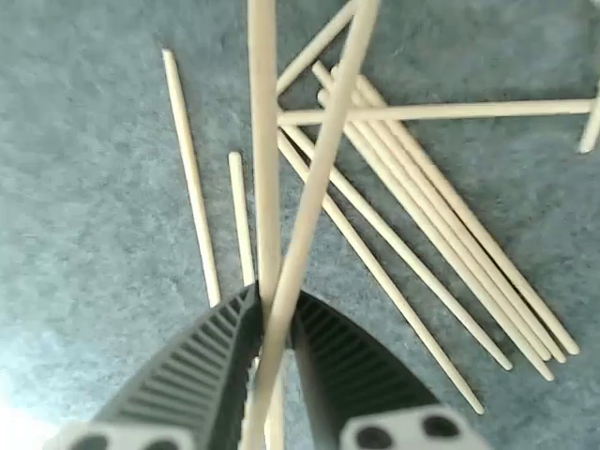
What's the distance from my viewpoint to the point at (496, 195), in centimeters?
About 20.7 centimeters
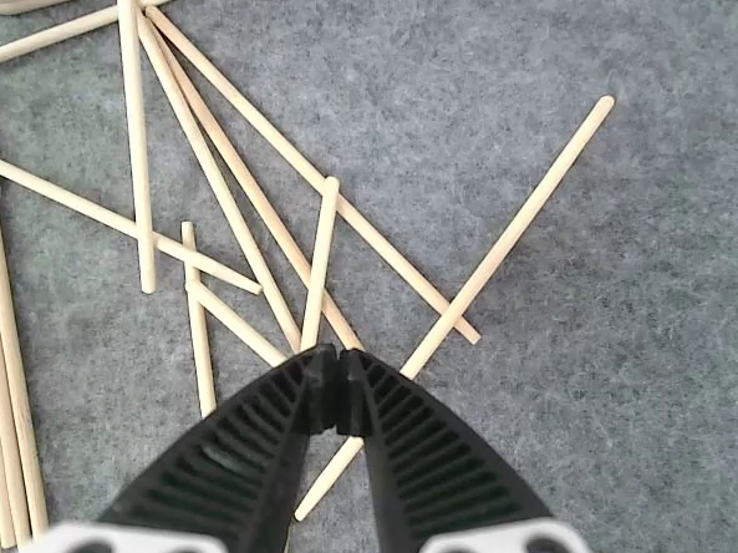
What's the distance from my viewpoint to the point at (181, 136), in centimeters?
About 23.3 centimeters
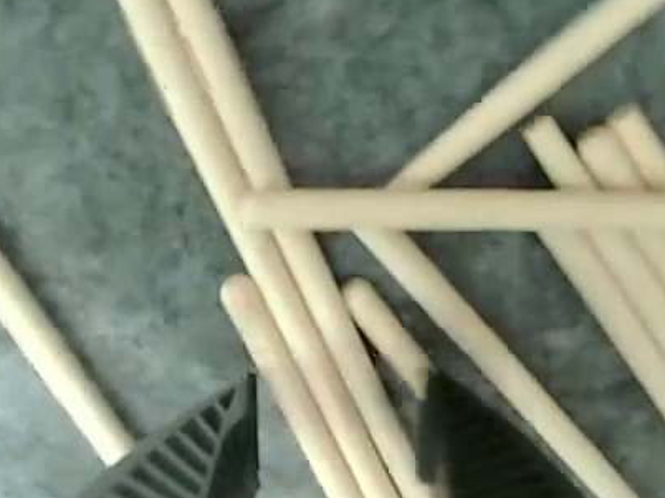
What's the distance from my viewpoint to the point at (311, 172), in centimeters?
About 11.1 centimeters
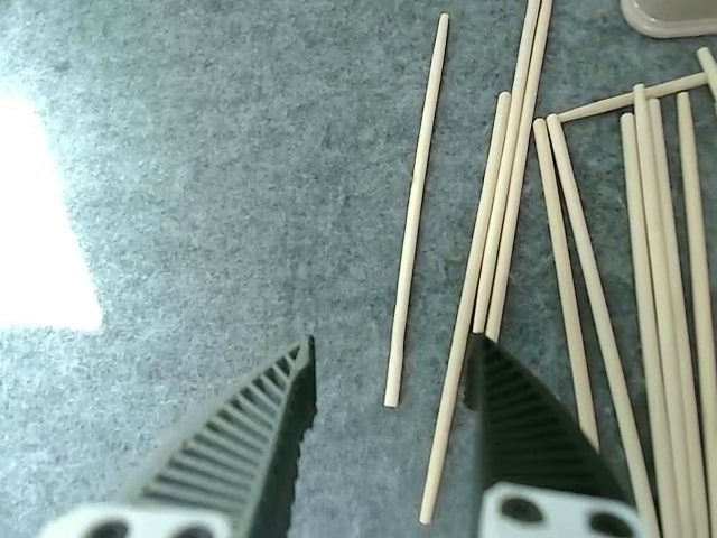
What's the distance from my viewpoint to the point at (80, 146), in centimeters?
About 27.4 centimeters
